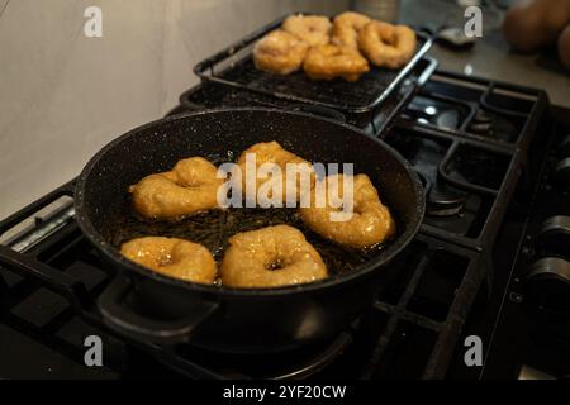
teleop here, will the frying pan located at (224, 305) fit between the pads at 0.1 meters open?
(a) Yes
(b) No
b
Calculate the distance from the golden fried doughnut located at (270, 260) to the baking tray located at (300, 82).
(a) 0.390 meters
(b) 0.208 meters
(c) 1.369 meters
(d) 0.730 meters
a
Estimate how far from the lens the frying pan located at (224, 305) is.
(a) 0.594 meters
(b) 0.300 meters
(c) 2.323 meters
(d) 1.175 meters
a
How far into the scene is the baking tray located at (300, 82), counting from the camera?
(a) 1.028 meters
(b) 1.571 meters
a
